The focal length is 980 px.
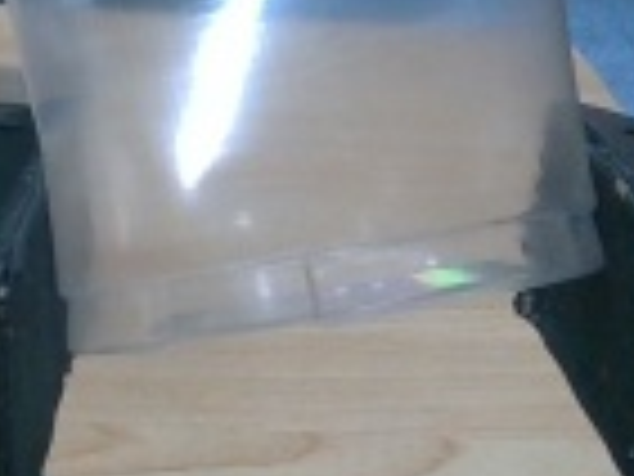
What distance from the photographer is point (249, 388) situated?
257mm

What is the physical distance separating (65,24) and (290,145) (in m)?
0.021

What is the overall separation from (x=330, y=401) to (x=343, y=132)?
184 mm

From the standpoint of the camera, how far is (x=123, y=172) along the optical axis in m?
0.078

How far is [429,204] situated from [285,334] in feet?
0.645

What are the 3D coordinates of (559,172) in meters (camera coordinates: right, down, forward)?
(0.020, -0.006, 0.086)

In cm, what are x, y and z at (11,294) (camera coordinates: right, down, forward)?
(-2.2, 0.4, 7.0)

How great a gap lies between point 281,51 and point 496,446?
19.1 cm

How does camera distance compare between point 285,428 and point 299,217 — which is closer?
point 299,217

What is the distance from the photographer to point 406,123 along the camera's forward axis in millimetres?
81

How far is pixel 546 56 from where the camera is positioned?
85 millimetres

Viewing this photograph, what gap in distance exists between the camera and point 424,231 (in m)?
0.081

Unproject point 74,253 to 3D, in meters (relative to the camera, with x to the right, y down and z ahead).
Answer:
(-0.020, 0.001, 0.081)

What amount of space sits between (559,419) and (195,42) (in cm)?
20.6

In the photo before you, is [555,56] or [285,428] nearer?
[555,56]

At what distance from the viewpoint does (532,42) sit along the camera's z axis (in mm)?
84

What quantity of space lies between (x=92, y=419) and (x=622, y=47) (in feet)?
5.942

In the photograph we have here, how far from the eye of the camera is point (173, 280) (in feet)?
0.260

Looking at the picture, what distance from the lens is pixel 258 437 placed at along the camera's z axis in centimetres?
24.4

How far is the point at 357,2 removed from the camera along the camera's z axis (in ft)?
0.259
